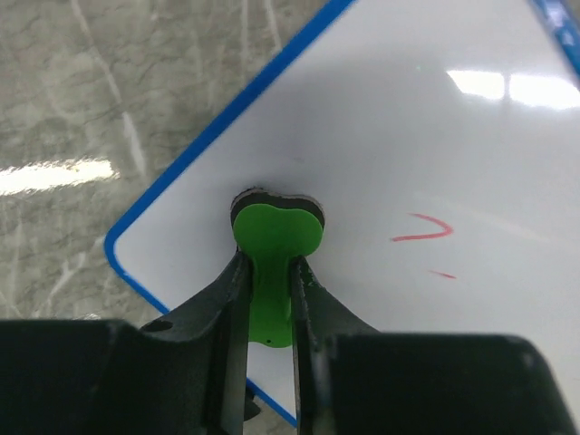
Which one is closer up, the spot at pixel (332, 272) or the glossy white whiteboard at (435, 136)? the glossy white whiteboard at (435, 136)
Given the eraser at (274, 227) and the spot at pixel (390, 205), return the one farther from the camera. the spot at pixel (390, 205)
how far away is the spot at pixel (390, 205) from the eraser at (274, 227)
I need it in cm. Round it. 6 cm
